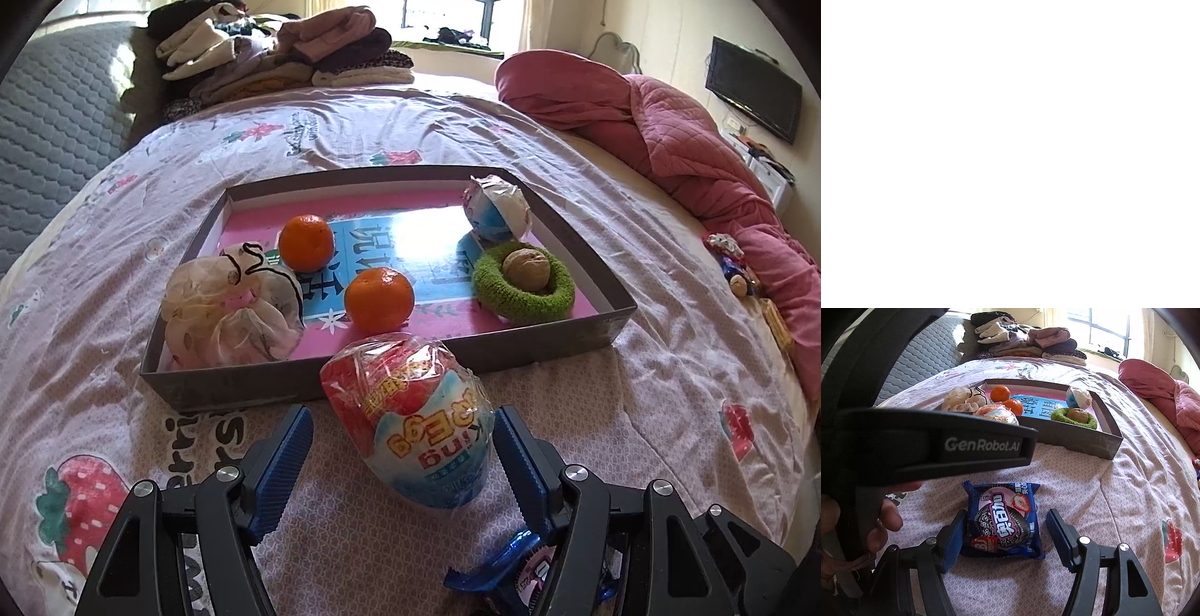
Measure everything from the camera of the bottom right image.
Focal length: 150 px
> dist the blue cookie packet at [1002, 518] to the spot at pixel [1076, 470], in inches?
It's about 3.9 inches.
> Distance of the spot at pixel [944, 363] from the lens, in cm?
The camera is 74.5 centimeters from the spot at pixel [944, 363].
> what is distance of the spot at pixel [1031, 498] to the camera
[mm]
Estimated at 110 millimeters.
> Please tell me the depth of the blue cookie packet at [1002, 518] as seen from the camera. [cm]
Estimated at 10.0 centimeters.
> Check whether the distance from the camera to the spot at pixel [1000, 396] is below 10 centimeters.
No.
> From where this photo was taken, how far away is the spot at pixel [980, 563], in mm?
Maybe 97 millimeters.
